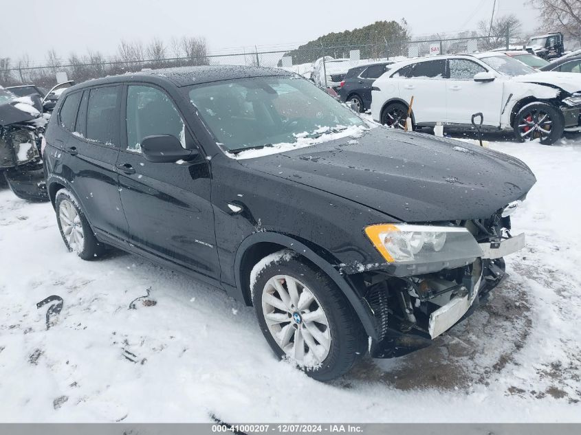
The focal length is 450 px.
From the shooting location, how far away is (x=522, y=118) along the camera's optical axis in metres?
7.81

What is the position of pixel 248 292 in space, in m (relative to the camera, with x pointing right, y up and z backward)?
(-0.27, -0.48, -2.87)

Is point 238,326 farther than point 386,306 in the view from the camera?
Yes

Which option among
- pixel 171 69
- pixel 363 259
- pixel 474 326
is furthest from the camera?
pixel 171 69

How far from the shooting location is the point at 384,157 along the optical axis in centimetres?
278

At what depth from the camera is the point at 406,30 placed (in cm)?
4272

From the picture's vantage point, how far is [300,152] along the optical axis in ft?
9.45

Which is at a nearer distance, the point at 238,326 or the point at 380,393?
the point at 380,393

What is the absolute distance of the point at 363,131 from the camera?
347 cm

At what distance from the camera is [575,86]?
24.0ft

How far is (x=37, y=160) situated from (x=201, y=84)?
200 inches

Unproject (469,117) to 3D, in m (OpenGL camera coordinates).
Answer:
(3.38, 1.90, -8.45)

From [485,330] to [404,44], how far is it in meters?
20.7

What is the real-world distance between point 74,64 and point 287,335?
20795mm

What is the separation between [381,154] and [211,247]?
124 cm

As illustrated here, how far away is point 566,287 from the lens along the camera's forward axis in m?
3.34

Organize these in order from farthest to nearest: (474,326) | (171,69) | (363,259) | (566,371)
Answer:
1. (171,69)
2. (474,326)
3. (566,371)
4. (363,259)

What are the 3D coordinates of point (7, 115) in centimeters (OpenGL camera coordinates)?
(-439, 159, -694)

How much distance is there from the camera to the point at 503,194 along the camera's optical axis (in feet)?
7.98

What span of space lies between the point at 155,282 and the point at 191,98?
1.76 m

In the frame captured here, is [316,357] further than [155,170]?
No

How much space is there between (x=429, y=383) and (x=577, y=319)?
3.96ft

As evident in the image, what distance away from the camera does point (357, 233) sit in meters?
2.16
